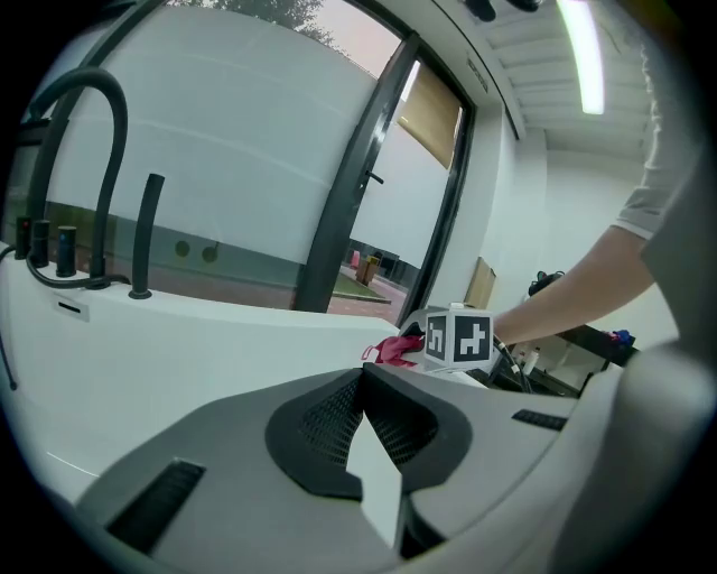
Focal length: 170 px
Relative to the camera, is the cloth at x=392, y=349 farther off than point x=292, y=191? (yes/no)
no

the camera and point x=317, y=295 more than 160 cm apart? (yes/no)
no

The cloth at x=392, y=349 from point x=244, y=361, distance? Measure in cm. Leave out the unit.
26.4

Point x=244, y=361 and point x=320, y=348: which one is nearer to the camera?
point x=244, y=361

Let me know the depth of point x=379, y=135. Measure in cm. Leave out the unit.
72.3

Is point x=203, y=308 located more distant from the camera compared to point x=238, y=278? (yes/no)
no

